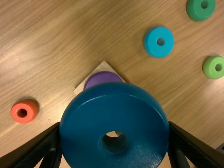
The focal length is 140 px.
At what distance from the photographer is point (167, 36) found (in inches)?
10.70

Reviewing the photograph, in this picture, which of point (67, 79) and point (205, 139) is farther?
point (205, 139)

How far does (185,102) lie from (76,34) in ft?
0.93

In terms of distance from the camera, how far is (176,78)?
308 millimetres

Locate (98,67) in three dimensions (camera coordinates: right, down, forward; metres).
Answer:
(-0.028, -0.029, 0.256)

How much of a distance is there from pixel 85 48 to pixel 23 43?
0.364ft

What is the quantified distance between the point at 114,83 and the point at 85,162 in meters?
0.05

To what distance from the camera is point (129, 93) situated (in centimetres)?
7.1

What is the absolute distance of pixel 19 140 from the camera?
268 mm

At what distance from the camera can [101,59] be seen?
275mm

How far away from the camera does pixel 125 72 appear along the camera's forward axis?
0.29 meters

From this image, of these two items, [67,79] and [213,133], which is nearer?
[67,79]

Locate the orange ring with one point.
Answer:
(30, 110)

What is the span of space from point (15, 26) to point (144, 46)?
0.24m

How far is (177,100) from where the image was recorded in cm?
31.5

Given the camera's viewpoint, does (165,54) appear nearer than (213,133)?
Yes

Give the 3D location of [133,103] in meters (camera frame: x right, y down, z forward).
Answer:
(0.010, 0.010, 0.071)

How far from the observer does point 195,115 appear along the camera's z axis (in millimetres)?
329
